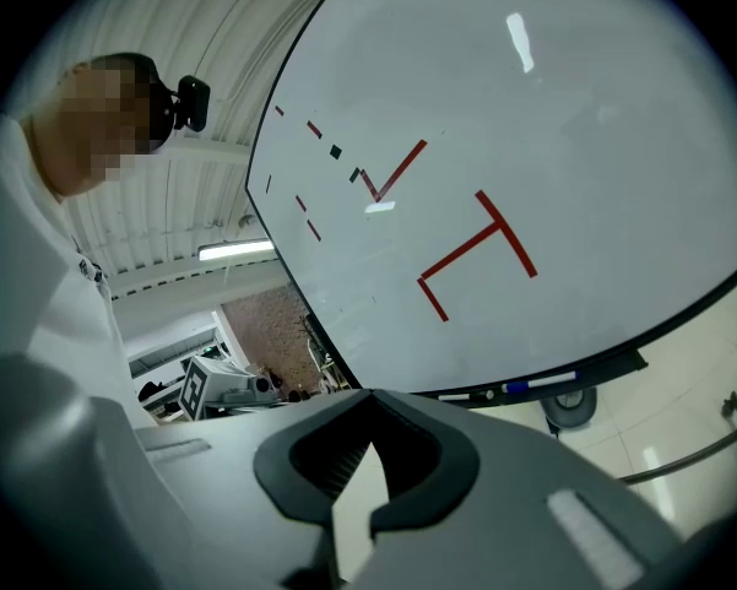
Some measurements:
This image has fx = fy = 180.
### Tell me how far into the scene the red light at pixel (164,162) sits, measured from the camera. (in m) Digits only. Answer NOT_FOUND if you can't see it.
NOT_FOUND

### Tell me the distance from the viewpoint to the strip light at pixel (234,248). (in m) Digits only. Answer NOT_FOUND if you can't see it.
1.87

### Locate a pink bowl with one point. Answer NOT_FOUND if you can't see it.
NOT_FOUND

